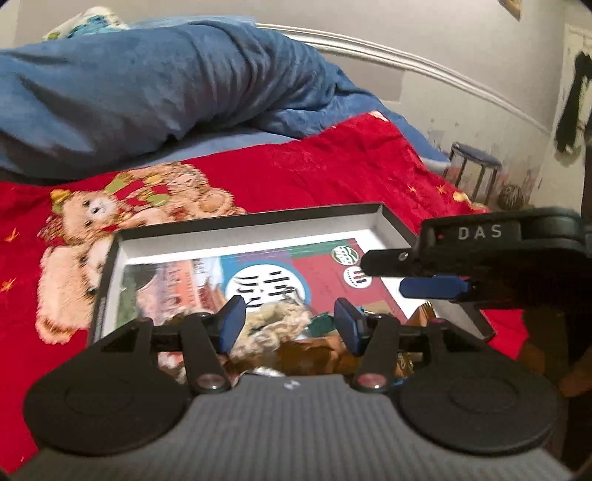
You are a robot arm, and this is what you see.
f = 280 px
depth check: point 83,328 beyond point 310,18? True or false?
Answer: false
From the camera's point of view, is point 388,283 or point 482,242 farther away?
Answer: Point 388,283 sits farther back.
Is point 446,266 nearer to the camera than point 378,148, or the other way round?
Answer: The nearer one is point 446,266.
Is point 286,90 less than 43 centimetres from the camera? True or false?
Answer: false
